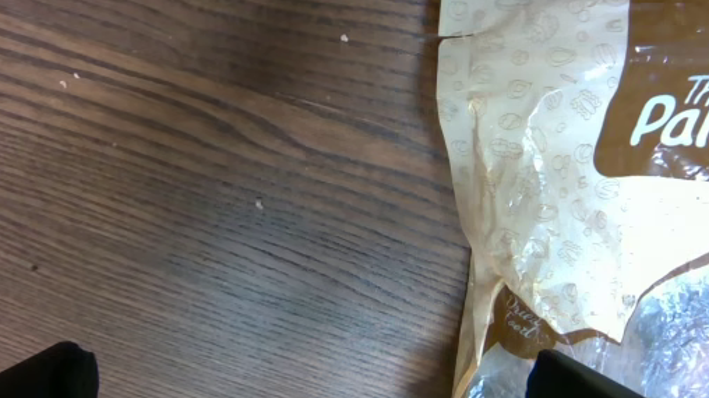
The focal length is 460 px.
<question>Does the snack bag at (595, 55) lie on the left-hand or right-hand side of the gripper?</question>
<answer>right</answer>
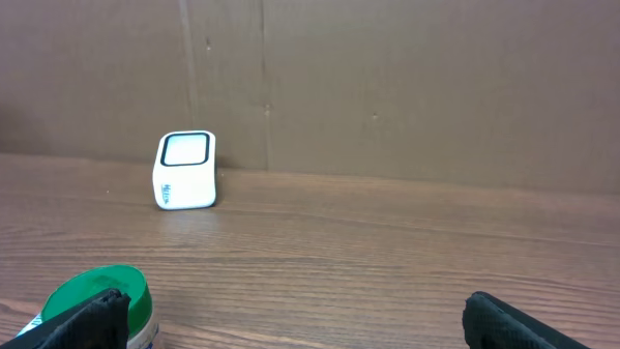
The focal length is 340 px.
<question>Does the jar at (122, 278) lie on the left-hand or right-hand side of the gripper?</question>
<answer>left</answer>
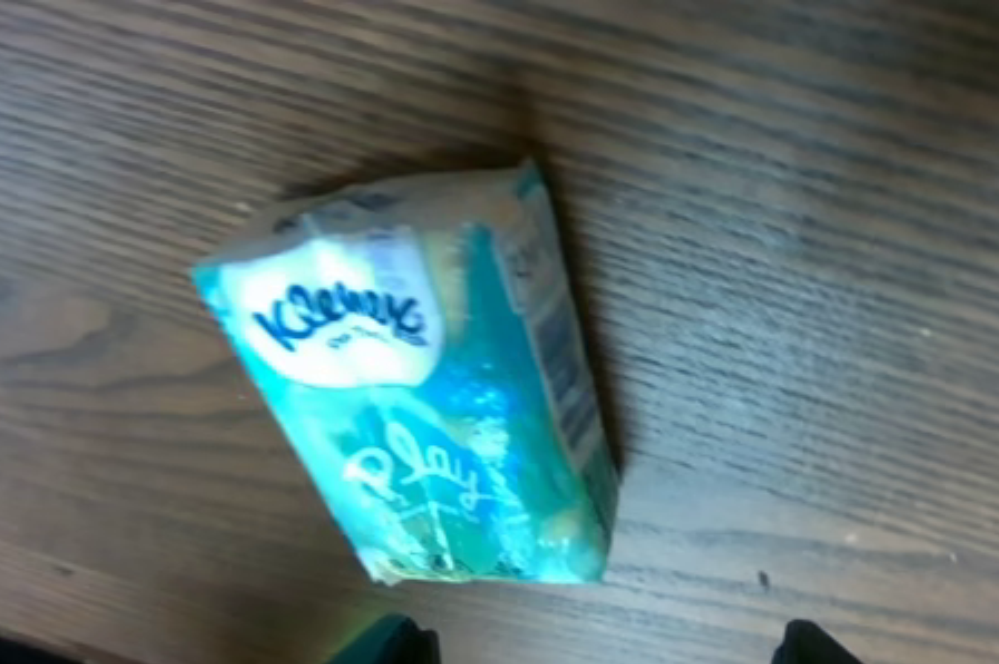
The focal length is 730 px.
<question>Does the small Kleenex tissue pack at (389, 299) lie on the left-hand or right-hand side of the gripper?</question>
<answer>left</answer>
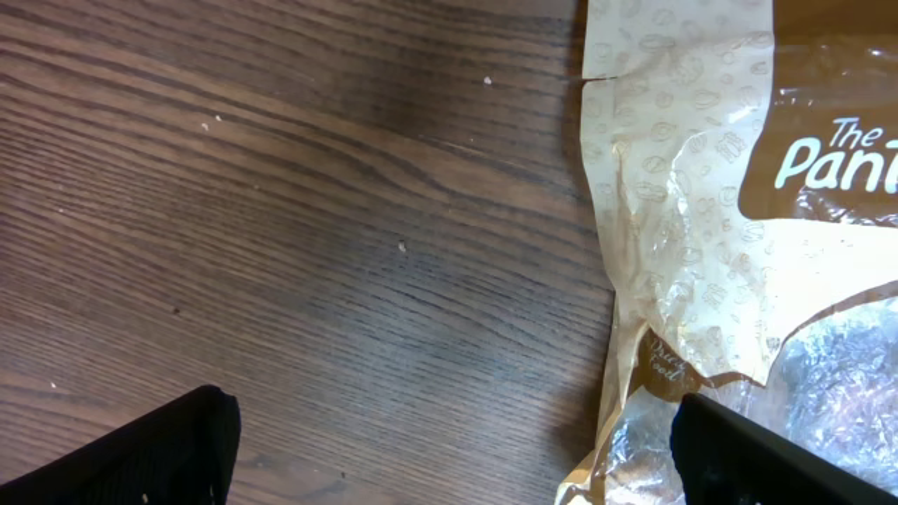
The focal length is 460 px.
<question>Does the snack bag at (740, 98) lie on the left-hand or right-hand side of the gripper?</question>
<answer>right</answer>
